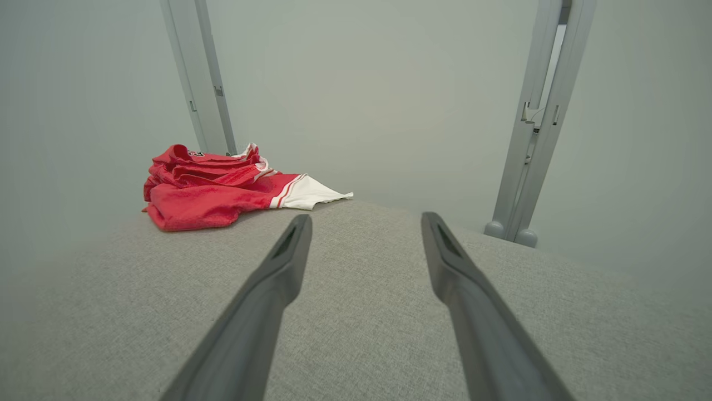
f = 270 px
(1) Depth difference? the spot at column 511, row 93 vs. the garment at column 217, row 190.
a: 63 mm b: 114 mm
Solution: b
(2) distance camera the spot at column 612, row 136
a: 211 mm b: 453 mm
Solution: b
(3) How far into the scene is the spot at column 235, row 126, counting from the camera?
a: 1049 mm b: 1751 mm
Solution: a
(4) What depth does the camera see the spot at column 101, row 75 at?
a: 399 mm b: 728 mm c: 219 mm d: 120 mm
Solution: b
(5) Camera-to-spot at column 581, row 109 range?
a: 752 mm b: 465 mm
Solution: b
(6) What is the Euclidean distance between the garment at column 217, row 190 and the spot at column 101, row 75?
a: 1075 mm b: 686 mm
Solution: b
(7) How far is the spot at column 532, row 72 from me, looking through this camera?
a: 274 mm b: 483 mm
Solution: b
(8) Calculate the distance from the spot at column 532, row 72 to the spot at column 235, row 126.
a: 965 mm b: 2058 mm c: 1410 mm d: 3006 mm
Solution: a
